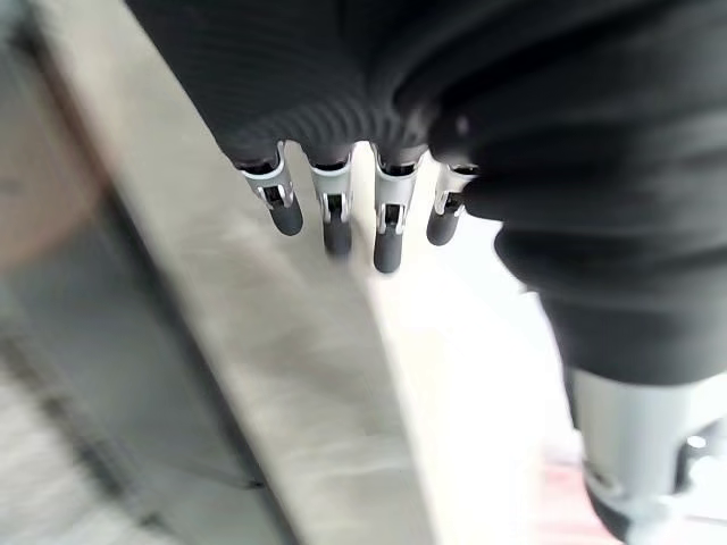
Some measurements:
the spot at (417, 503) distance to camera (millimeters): 290
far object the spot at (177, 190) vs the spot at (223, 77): spot at (177, 190)
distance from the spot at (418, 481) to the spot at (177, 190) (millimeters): 266
